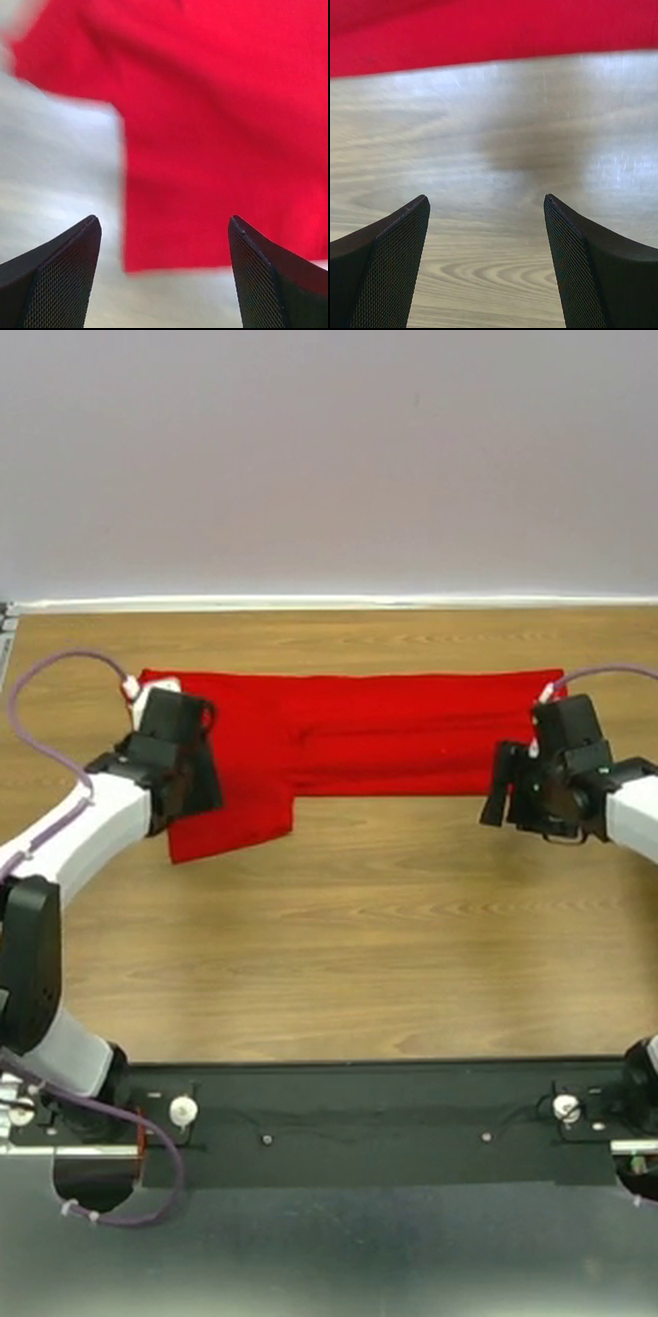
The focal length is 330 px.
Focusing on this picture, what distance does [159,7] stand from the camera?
0.189m

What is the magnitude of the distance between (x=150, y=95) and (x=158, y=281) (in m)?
0.123

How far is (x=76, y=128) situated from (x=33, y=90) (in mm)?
34

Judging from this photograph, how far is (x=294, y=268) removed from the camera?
8.4cm

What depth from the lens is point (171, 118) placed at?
0.200 metres

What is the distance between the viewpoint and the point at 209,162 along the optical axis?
0.203m

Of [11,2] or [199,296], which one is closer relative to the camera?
[11,2]

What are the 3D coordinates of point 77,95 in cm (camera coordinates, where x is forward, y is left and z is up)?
(20.1, 5.1, 4.1)

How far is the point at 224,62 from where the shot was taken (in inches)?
7.65

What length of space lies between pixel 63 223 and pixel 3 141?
6.3cm

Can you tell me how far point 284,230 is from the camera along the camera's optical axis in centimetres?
21.4

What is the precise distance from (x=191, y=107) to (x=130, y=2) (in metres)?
0.068

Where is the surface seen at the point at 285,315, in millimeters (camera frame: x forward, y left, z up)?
(71, -28, -34)

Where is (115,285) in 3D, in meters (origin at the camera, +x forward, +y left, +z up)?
(0.222, 0.033, -0.083)

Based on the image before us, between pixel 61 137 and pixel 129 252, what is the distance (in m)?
0.086

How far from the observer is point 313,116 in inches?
7.82

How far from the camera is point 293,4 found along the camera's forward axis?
0.191 meters

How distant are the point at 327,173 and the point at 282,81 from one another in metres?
0.066

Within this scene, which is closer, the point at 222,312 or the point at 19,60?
the point at 19,60

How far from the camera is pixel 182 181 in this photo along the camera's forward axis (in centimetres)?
20.5

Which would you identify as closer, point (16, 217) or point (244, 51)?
point (244, 51)
